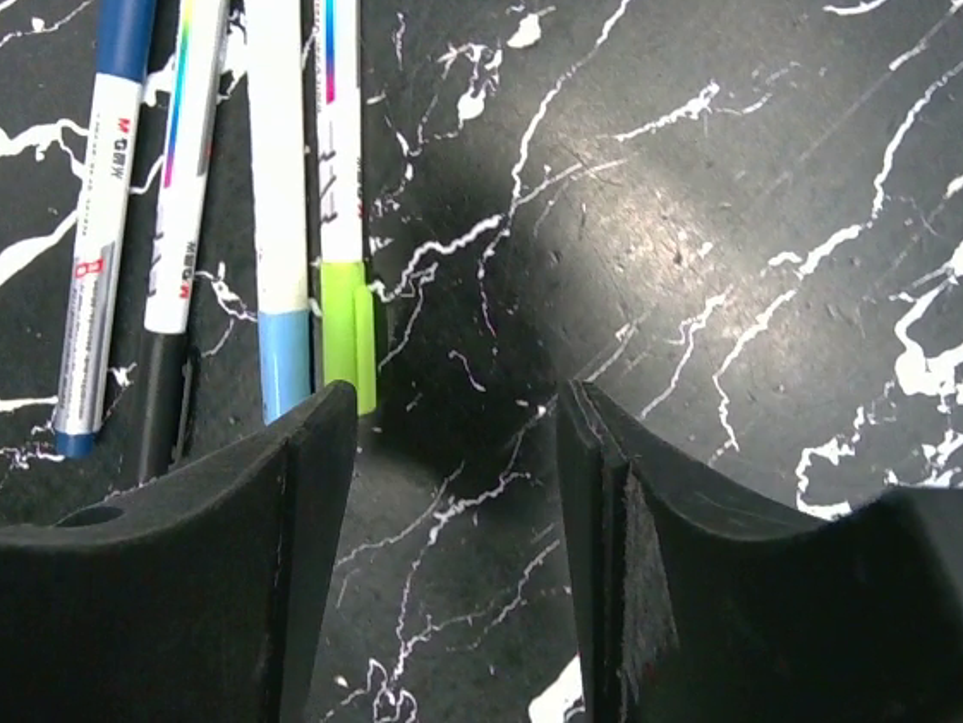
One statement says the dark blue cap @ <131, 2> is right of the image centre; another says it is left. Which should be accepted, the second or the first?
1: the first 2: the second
2
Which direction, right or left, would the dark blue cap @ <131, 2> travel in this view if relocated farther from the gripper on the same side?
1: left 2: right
1
